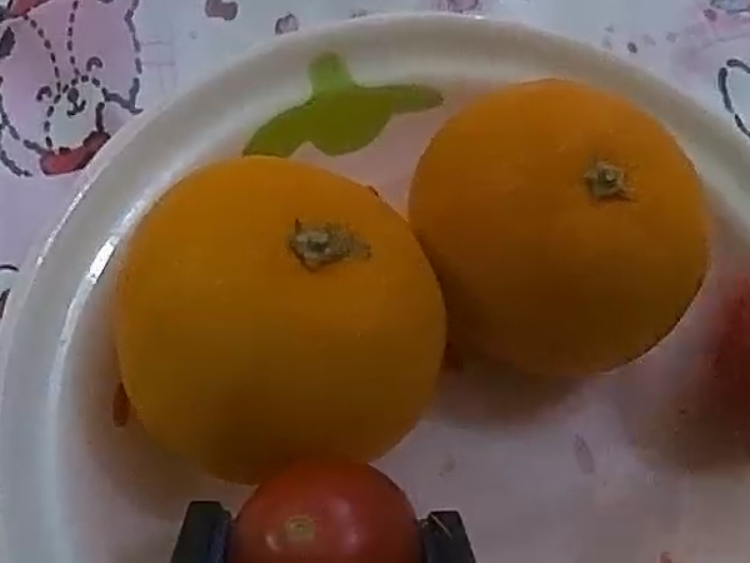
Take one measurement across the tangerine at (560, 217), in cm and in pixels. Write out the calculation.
True size ≈ 5.9 cm
Edge pixels: (516, 85), (612, 368)
Size in the image = √((612 - 516)² + (368 - 85)²) = 299 px
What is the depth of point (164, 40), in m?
0.180
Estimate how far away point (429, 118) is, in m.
0.178
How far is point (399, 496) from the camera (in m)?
0.113
